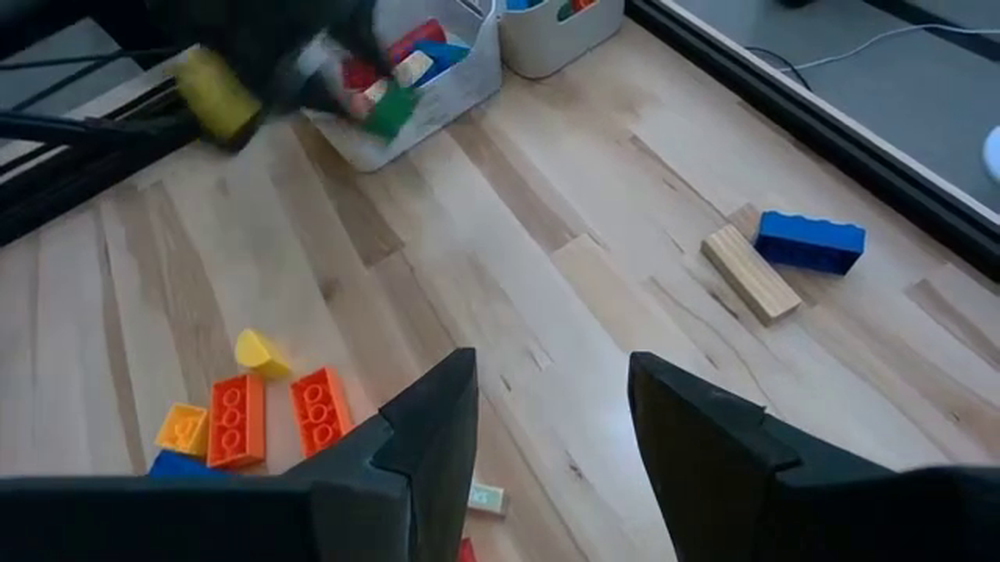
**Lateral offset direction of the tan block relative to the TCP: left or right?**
right

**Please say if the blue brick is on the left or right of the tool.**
right

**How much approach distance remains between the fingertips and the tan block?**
0.240 m

